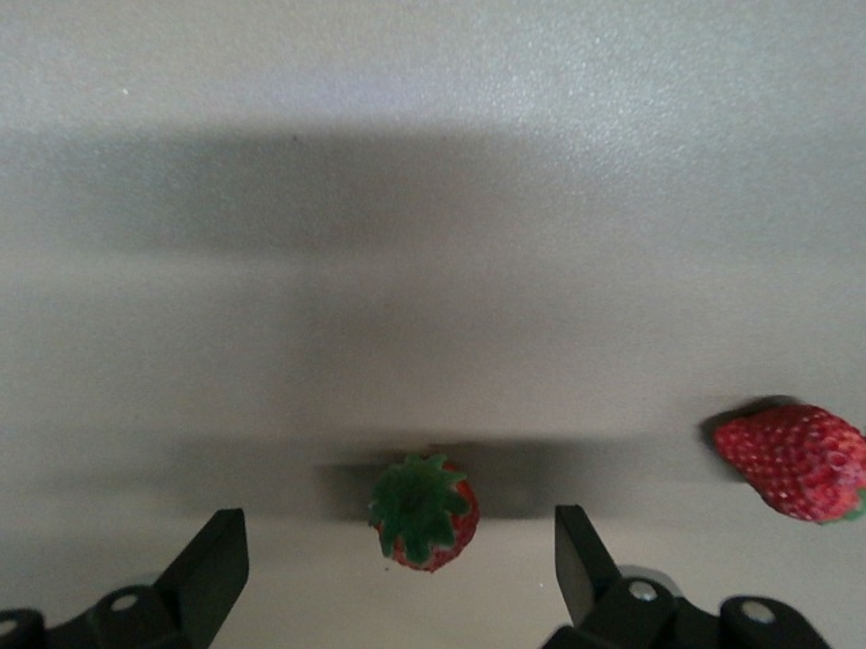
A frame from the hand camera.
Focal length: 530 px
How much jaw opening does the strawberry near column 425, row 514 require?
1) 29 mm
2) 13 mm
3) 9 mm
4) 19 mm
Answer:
1)
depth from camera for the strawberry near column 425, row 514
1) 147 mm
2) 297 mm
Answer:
1)
